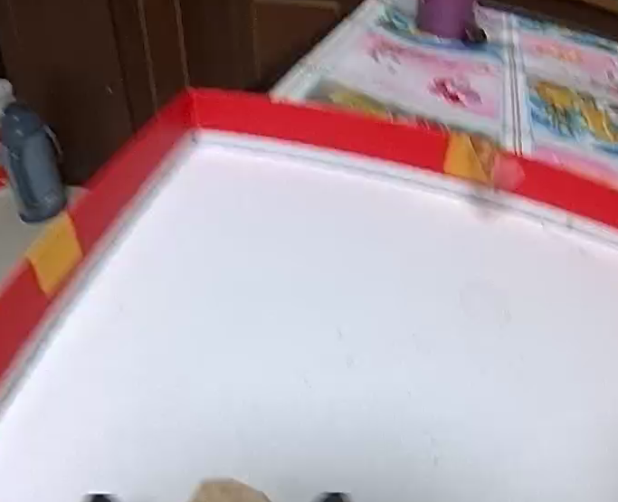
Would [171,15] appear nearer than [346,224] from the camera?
No

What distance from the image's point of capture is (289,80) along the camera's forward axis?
0.356 m

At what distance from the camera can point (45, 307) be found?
0.164m

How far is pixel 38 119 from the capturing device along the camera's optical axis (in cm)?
142.0

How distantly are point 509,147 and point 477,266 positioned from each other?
0.145 meters

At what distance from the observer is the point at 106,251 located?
19.8 cm

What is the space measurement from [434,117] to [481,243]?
0.488ft

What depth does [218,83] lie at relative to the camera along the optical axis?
5.002ft

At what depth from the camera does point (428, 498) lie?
0.136 metres

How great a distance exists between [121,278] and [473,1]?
472 millimetres

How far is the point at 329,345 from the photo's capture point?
0.176 metres

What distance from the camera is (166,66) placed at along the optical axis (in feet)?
4.731

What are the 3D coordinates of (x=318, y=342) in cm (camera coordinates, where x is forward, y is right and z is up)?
(17.7, 0.3, -2.9)

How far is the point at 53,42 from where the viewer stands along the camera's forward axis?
1.356 meters

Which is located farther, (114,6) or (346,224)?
(114,6)

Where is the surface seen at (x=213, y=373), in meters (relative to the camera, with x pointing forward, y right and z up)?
(0.163, -0.029, -0.037)

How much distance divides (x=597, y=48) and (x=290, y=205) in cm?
52.1

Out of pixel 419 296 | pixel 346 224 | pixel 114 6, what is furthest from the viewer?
pixel 114 6

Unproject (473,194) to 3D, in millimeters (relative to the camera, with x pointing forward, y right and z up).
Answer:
(260, 79, 29)

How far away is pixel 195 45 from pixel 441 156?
134.4cm

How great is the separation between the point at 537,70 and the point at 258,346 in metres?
0.430

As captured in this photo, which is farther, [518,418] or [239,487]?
[518,418]

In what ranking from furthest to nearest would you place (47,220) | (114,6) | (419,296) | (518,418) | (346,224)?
(47,220) → (114,6) → (346,224) → (419,296) → (518,418)
